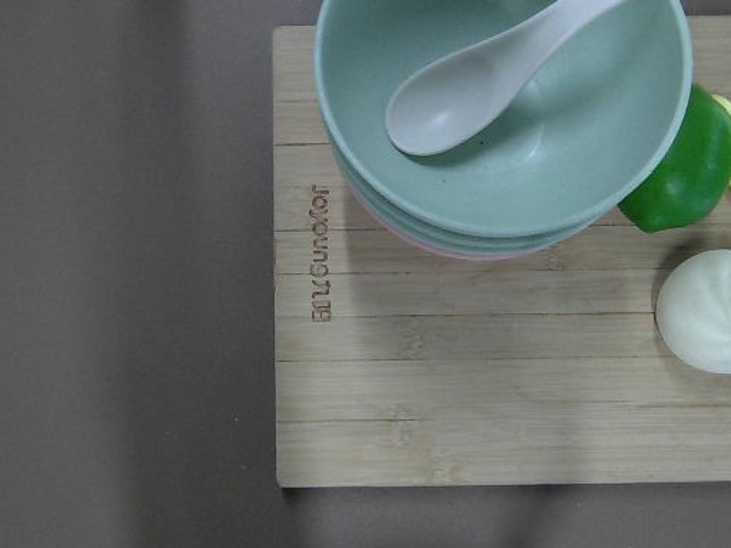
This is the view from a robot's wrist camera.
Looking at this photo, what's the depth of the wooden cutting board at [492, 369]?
33.7 centimetres

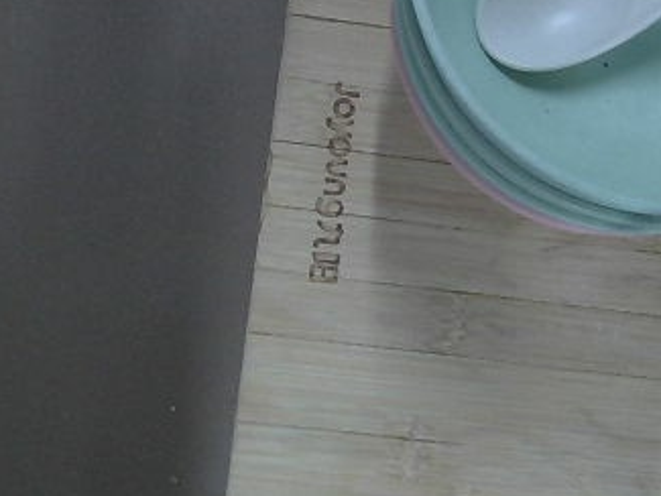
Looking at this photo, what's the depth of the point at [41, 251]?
33.9 centimetres

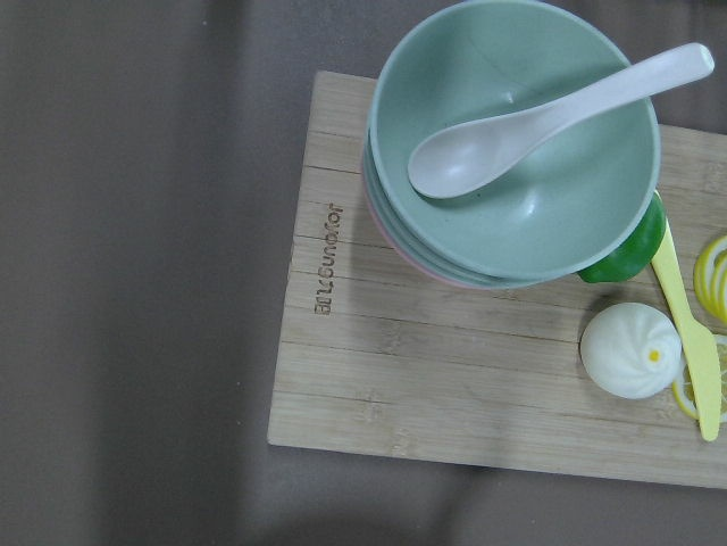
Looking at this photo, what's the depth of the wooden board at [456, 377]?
33.9 centimetres

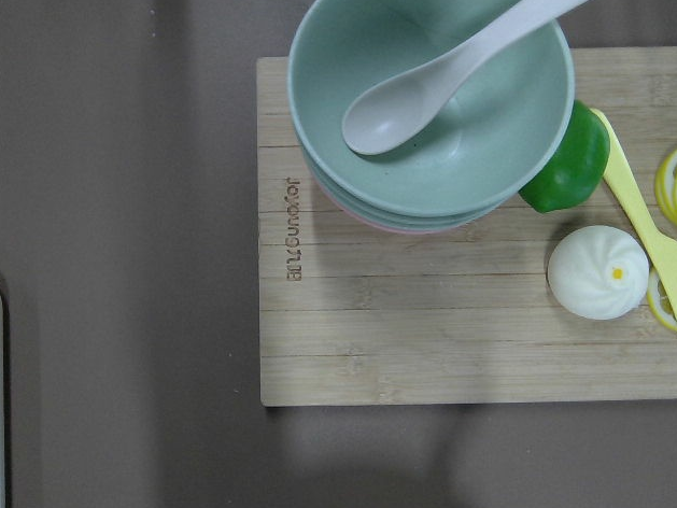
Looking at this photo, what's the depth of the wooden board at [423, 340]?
33.6 centimetres

